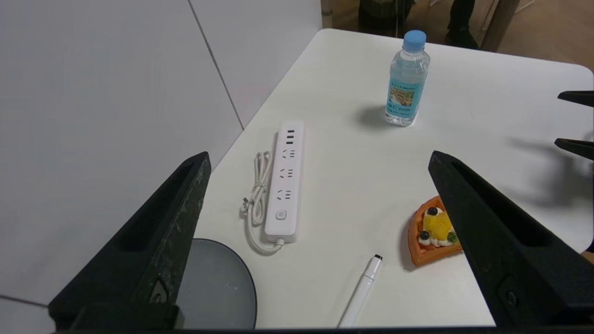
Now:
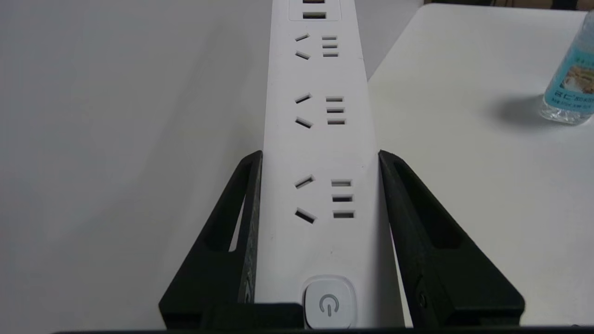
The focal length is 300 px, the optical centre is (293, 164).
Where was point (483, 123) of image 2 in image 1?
[349, 125]
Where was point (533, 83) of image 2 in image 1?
[386, 95]
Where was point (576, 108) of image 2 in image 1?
[401, 115]
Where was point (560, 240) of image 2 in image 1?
[382, 205]
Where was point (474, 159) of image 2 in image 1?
[339, 152]
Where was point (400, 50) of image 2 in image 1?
[298, 67]
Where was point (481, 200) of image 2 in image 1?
[339, 181]
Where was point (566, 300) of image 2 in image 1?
[378, 242]
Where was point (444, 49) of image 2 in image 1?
[330, 68]
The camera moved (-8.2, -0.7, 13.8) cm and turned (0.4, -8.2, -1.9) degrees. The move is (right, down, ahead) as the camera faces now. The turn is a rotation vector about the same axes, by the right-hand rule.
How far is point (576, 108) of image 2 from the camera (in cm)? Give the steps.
Same point in image 1: (401, 115)
Lens distortion: small
With the camera's turn undone = (401, 115) rotated by (-0.4, 8.2, 1.9) degrees = (454, 119)
Parallax in x = 454 - 576 = -122 px
Pixels from centre = 454 - 293 = 161 px
Depth = (focal length × move right - pixels from centre × move ahead) / parallax = (300 × (-8.2) - 161 × 13.8) / (-122) = (-2460 - 2221.8) / (-122) = -4681.8 / (-122) = 38.4 cm
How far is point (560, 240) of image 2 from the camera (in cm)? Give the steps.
Same point in image 1: (382, 205)
Lens distortion: small
With the camera's turn undone = (382, 205) rotated by (-0.4, 8.2, 1.9) degrees = (430, 213)
Parallax in x = 430 - 560 = -130 px
Pixels from centre = 430 - 293 = 137 px
Depth = (focal length × move right - pixels from centre × move ahead) / parallax = (300 × (-8.2) - 137 × 13.8) / (-130) = (-2460 - 1890.6) / (-130) = -4350.6 / (-130) = 33.5 cm
